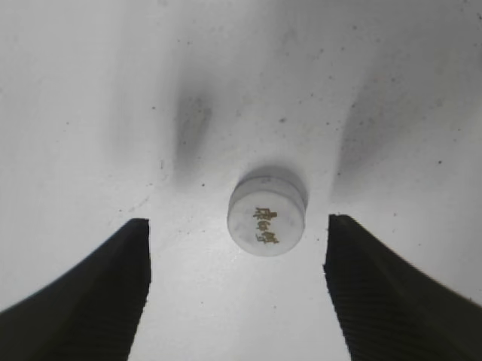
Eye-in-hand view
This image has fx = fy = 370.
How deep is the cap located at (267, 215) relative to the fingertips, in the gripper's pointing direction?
1.4 cm.

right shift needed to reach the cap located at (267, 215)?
Yes.

